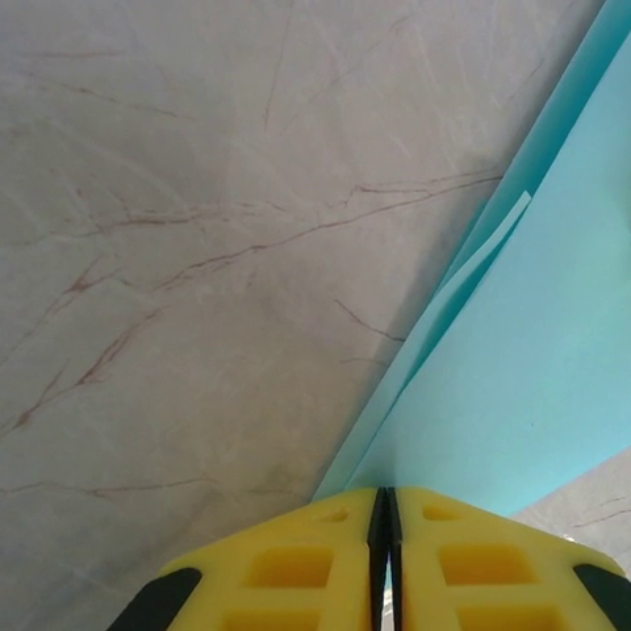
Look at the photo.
**Question:** TCP to the creased turquoise paper plane at column 584, row 342, side/vertical/depth components? Measure in centimetres.
**Answer:** right 4, up 2, forward 3

